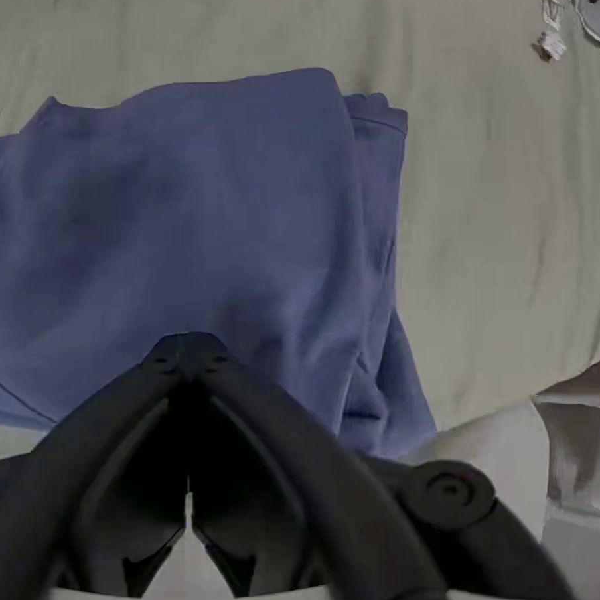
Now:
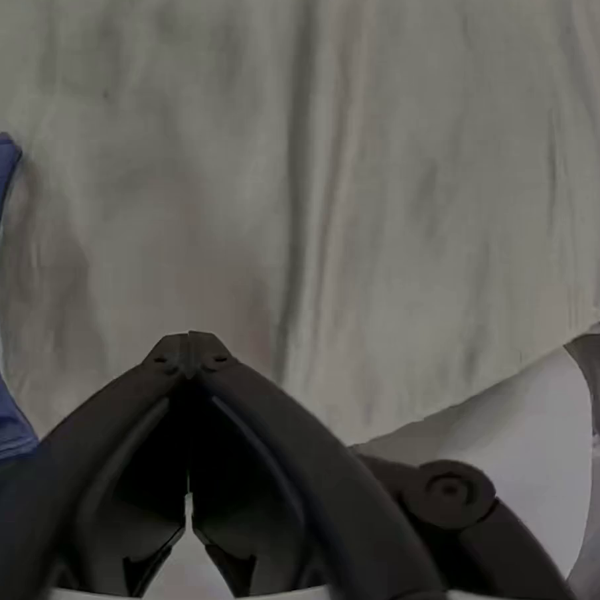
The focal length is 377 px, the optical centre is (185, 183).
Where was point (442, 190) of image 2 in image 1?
[450, 259]
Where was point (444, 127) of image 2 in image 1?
[459, 207]
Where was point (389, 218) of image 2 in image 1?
[406, 276]
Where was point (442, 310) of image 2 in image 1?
[438, 357]
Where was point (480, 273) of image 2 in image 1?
[472, 331]
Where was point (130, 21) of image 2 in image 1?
[199, 64]
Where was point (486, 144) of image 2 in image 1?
[491, 225]
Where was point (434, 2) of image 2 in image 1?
[467, 94]
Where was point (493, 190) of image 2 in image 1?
[491, 265]
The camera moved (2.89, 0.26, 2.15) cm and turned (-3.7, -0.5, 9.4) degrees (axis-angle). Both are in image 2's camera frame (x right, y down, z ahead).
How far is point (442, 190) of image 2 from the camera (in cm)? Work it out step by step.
In image 1: (450, 259)
Lens distortion: too large to triangulate
Estimated depth ≈ 12.4 cm
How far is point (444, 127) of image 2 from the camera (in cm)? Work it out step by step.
In image 1: (459, 207)
Lens distortion: too large to triangulate
Estimated depth ≈ 13.1 cm
